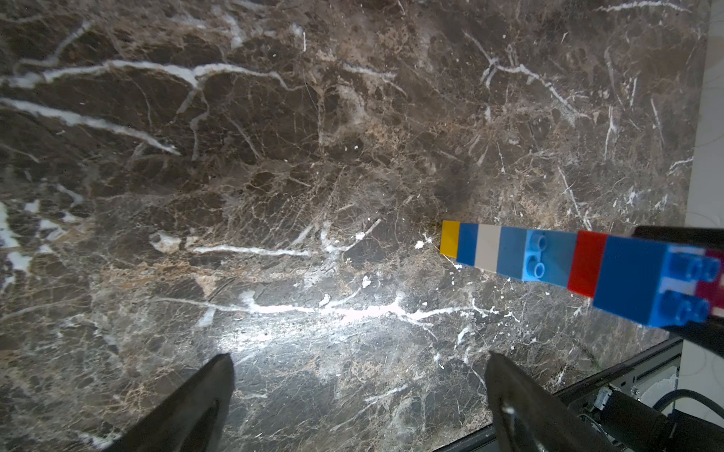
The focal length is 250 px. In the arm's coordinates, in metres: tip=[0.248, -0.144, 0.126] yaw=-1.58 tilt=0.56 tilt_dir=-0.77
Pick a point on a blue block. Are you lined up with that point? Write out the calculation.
Blue block: pixel (549, 258)
Going straight down, the gripper lands at: (300, 283)
Error right in the picture ≈ 0.130 m
Error up in the picture ≈ 0.027 m
Picture right, in the arm's axes = (cos(yaw), sin(yaw)) = (cos(-1.58), sin(-1.58)) = (-0.009, -1.000)
Picture up, in the arm's axes = (-sin(yaw), cos(yaw)) = (1.000, -0.009)
Move = error right × picture right + error up × picture up = 0.130 × (-0.009, -1.000) + 0.027 × (1.000, -0.009) = (0.026, -0.130) m
New position = tip + move = (0.248, -0.144) + (0.026, -0.130) = (0.274, -0.274) m
Distance to move = √(0.026² + (-0.130)²) = 0.133 m
Lined up (within 0.02 m)? 0.133 ≥ 0.02, so no
